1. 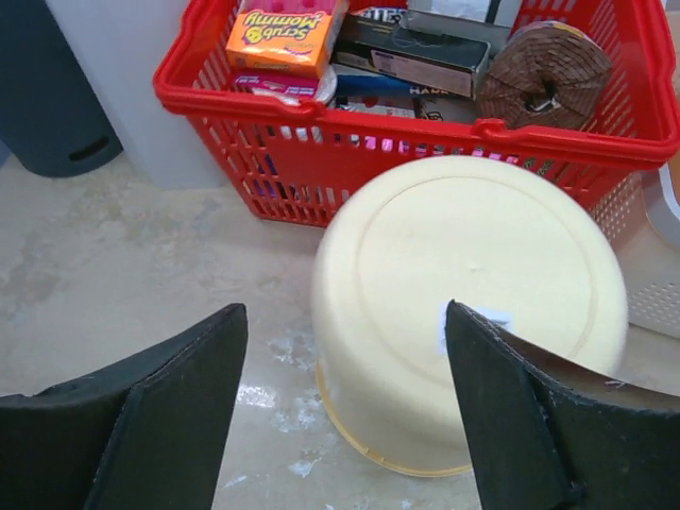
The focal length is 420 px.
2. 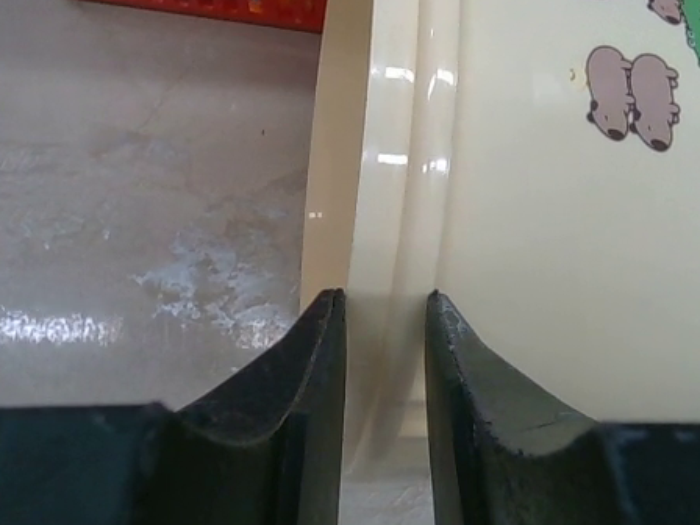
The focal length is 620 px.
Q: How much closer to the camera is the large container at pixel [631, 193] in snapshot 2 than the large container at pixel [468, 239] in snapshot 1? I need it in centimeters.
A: 13.8 cm
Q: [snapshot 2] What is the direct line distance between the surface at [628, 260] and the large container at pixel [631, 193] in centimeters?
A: about 1.5 cm
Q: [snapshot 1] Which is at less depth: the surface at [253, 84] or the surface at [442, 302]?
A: the surface at [442, 302]
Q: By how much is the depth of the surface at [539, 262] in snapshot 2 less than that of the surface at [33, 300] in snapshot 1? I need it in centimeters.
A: 40.2 cm
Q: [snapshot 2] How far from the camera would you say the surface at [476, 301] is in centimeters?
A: about 13.4 cm
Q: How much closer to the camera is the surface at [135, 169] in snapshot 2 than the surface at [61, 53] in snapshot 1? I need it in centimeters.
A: 16.7 cm
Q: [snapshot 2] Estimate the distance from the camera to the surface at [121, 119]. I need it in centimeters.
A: about 36.2 cm
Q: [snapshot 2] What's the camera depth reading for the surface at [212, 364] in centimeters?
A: about 33.8 cm
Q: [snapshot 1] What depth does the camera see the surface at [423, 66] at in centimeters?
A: about 45.7 cm
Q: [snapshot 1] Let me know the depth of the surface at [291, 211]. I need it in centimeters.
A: about 54.2 cm
